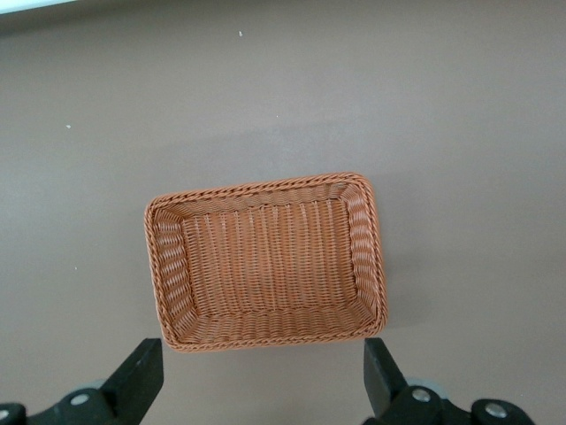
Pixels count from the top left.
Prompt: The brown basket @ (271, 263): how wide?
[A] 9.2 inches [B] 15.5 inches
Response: A

